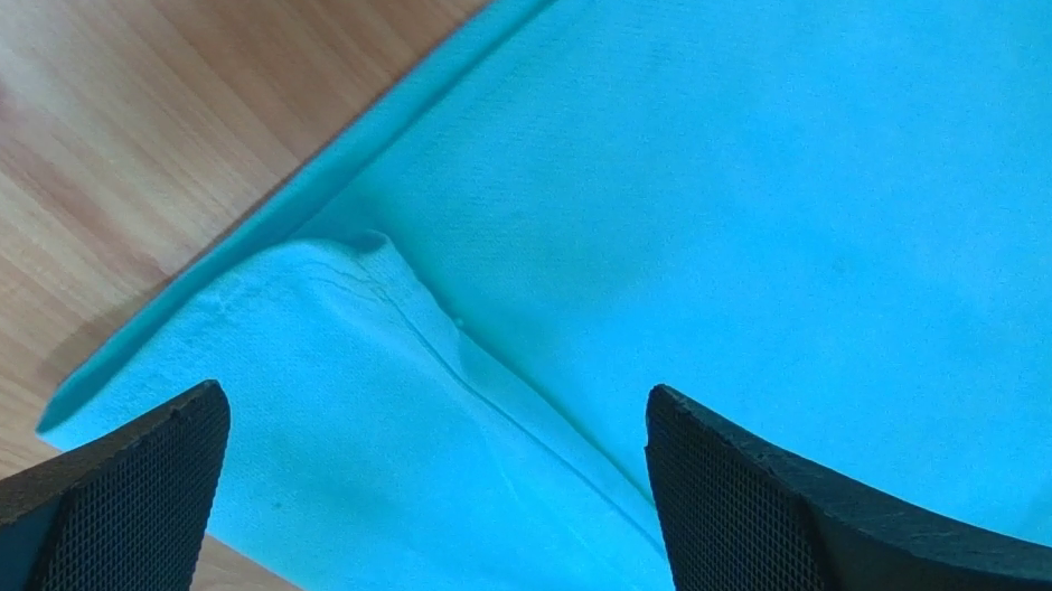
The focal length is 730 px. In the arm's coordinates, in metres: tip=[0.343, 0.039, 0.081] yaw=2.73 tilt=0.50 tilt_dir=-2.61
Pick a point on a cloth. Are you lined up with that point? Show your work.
Cloth: pixel (739, 179)
Spot straight below the gripper: (361, 260)
Error right in the picture ≈ 0.126 m
Error up in the picture ≈ 0.014 m
Picture right, in the arm's axes = (cos(yaw), sin(yaw)) = (cos(2.73), sin(2.73)) = (-0.916, 0.400)
Picture up, in the arm's axes = (-sin(yaw), cos(yaw)) = (-0.400, -0.916)
Move = error right × picture right + error up × picture up = 0.126 × (-0.916, 0.400) + 0.014 × (-0.400, -0.916) = (-0.121, 0.038) m
Goal = tip + move = (0.343, 0.039) + (-0.121, 0.038) = (0.222, 0.077) m
Length of the move = √((-0.121)² + 0.038²) = 0.127 m
Lined up (within 0.02 m)? 0.127 ≥ 0.02, so no
